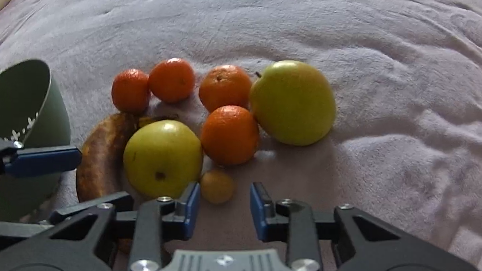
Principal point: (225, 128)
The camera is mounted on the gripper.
**Express the location of the brown banana relative to the camera as a 3D vector in inches, with the axes being x right, y down, z forward.**
(-4.0, 1.0, 8.3)

**Give the 3D coordinates of the green colander relative to the camera origin, in inches, with the axis convention x right, y down, z forward.**
(-11.0, -0.6, 11.3)

